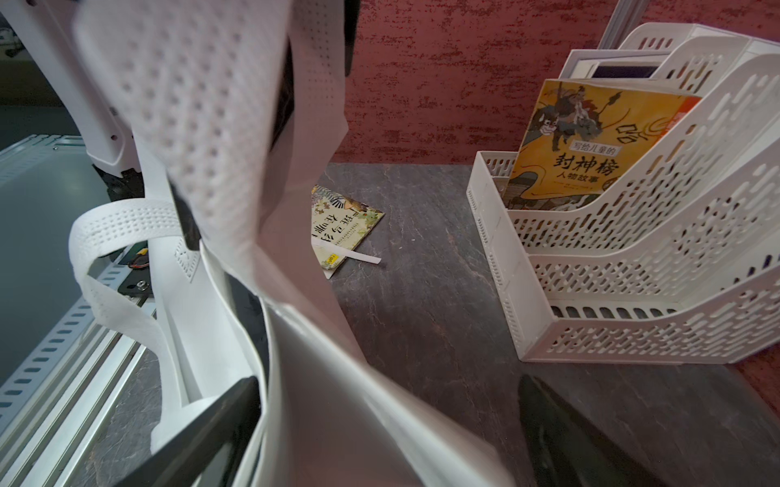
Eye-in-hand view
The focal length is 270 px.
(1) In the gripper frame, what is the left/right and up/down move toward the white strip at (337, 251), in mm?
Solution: left by 80, down by 124
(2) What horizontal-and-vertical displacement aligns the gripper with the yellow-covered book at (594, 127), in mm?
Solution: right by 253, up by 52
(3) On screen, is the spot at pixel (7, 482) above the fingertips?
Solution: no
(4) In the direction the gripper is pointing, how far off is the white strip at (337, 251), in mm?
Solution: 320
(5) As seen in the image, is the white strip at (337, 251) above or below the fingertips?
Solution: above
